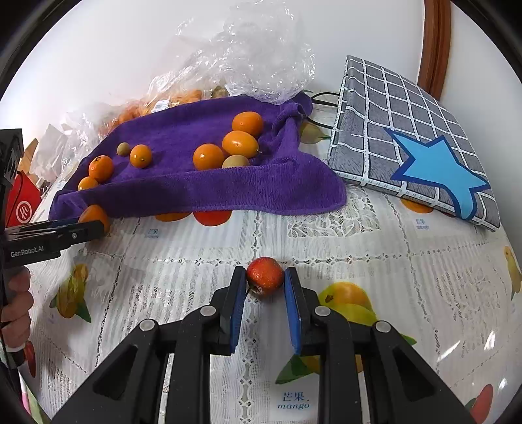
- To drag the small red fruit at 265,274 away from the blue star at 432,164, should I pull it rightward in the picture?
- No
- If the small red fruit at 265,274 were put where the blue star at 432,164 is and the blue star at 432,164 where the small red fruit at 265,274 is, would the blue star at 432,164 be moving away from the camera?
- No
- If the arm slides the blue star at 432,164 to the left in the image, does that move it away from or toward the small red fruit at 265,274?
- Toward
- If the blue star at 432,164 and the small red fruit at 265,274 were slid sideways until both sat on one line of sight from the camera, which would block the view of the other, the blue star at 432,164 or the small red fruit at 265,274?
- The small red fruit
